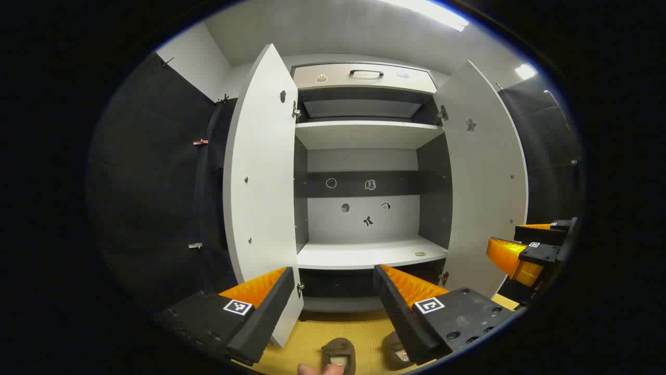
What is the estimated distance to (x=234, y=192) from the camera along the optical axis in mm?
187

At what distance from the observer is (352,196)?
0.708m

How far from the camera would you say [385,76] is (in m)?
0.452

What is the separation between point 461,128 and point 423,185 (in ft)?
1.167

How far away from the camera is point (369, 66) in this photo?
1.522ft

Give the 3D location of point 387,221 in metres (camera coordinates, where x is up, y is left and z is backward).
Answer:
(-0.159, -0.241, -0.693)

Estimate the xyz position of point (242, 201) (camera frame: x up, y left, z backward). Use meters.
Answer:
(-0.019, 0.125, -0.206)

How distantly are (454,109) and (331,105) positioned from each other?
480 mm

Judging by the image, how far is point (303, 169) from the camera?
0.655m

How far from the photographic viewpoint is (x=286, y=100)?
1.242 ft

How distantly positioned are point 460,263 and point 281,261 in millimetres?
453

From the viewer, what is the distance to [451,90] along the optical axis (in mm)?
306

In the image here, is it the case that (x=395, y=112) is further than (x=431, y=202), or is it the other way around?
(x=395, y=112)

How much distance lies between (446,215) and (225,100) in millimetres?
1610

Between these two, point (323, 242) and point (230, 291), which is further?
point (323, 242)

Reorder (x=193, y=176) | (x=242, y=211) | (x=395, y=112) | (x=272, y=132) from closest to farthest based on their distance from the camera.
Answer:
(x=242, y=211), (x=272, y=132), (x=395, y=112), (x=193, y=176)

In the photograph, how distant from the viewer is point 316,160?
0.724 metres

